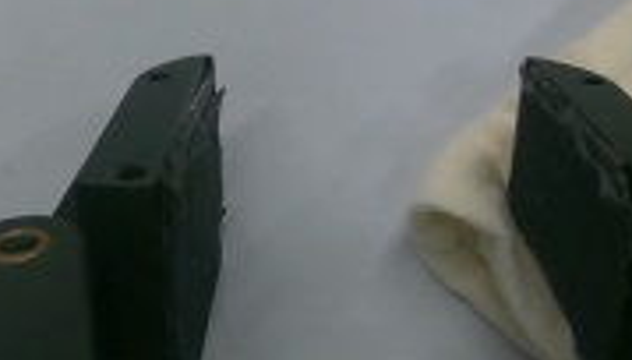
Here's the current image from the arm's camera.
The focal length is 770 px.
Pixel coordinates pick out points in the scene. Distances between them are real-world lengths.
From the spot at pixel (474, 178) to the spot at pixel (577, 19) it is 5 cm.
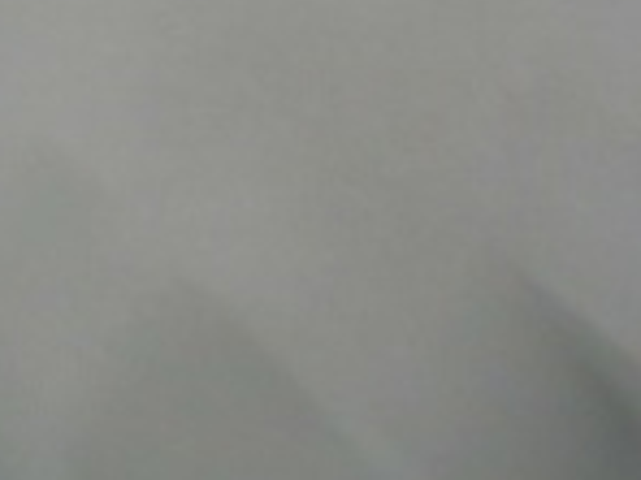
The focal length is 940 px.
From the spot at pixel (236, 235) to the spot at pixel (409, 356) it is 3 cm.
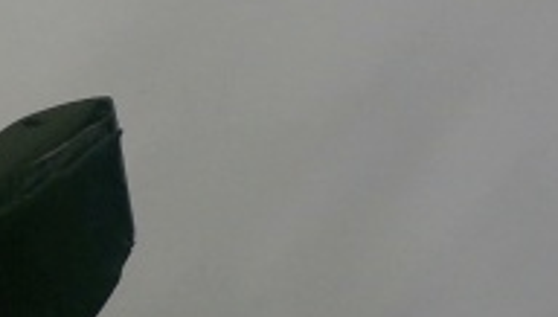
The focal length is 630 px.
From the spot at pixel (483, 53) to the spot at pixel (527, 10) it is 3 cm.
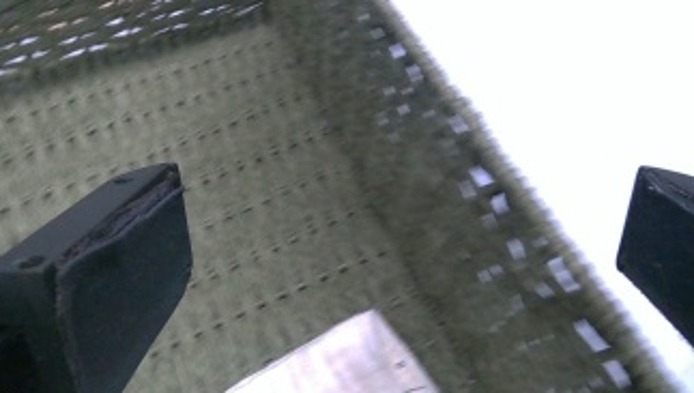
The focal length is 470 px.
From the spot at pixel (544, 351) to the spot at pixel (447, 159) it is 7 cm.
